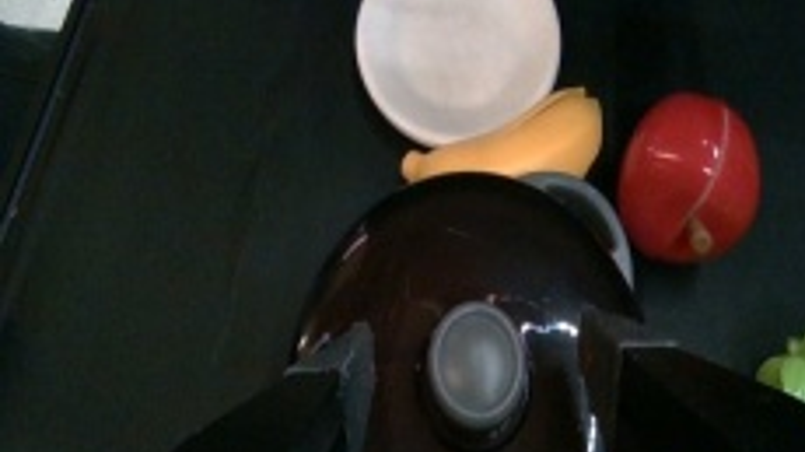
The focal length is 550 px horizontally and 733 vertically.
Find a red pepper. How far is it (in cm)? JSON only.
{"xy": [691, 173], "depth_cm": 21.1}
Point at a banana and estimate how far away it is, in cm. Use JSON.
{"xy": [509, 152], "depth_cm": 23.4}
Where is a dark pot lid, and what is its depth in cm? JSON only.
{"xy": [474, 418], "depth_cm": 12.7}
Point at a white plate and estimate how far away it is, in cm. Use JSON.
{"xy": [467, 33], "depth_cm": 28.1}
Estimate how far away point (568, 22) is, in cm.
28.6
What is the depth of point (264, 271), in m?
0.240
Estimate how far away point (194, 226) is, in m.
0.246
